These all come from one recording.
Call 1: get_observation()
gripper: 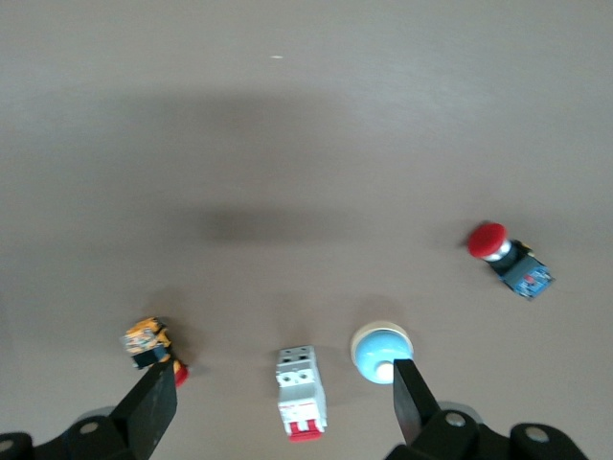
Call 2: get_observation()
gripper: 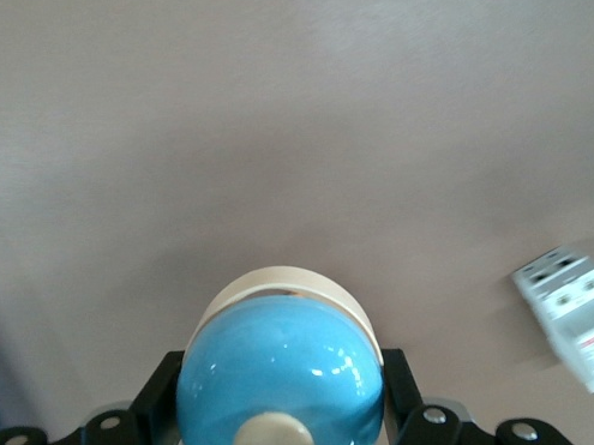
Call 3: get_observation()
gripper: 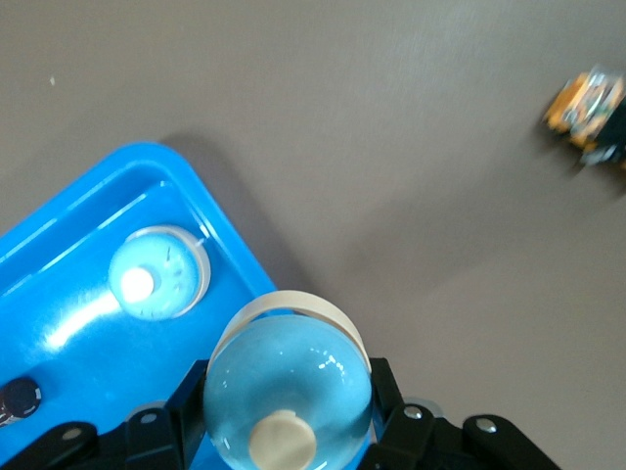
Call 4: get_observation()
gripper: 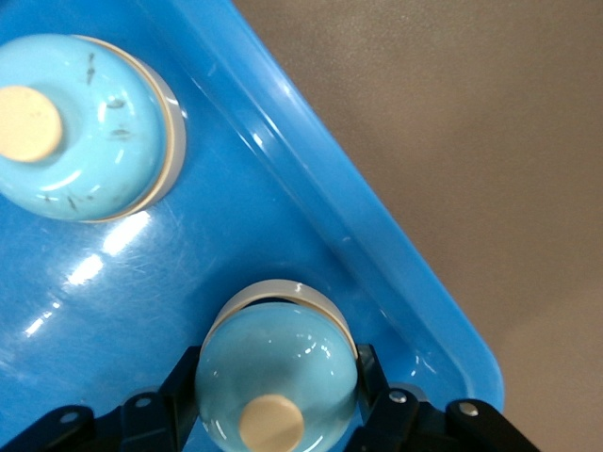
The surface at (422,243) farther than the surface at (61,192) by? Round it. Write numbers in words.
Five centimetres
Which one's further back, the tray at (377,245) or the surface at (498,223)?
The surface at (498,223)
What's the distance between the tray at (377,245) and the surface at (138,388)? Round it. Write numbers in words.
Thirteen centimetres
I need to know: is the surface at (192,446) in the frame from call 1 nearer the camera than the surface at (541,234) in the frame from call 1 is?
No
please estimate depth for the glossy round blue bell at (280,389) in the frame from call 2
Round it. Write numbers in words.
Twelve centimetres
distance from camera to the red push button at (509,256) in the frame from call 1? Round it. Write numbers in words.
Thirty-four centimetres
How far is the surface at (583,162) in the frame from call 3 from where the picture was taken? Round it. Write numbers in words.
Twenty-five centimetres
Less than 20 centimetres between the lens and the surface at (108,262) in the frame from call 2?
No
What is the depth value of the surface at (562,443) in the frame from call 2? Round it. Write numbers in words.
Ten centimetres
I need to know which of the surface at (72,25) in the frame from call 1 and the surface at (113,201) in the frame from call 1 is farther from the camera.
The surface at (113,201) in the frame from call 1
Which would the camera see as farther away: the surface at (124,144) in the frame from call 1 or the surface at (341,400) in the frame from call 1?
The surface at (341,400) in the frame from call 1
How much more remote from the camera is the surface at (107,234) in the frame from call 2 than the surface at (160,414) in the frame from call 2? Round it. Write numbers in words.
Seventeen centimetres
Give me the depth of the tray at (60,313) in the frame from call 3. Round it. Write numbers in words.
Twenty-eight centimetres
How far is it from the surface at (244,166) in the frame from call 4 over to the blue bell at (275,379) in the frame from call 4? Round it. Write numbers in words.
Eight centimetres
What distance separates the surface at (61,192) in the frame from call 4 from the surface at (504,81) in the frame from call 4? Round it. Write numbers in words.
Sixteen centimetres
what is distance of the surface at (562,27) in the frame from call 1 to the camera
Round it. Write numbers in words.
Thirty centimetres
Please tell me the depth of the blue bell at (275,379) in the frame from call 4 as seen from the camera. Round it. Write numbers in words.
Eleven centimetres
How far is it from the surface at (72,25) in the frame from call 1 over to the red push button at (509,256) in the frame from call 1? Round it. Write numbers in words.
Forty-three centimetres
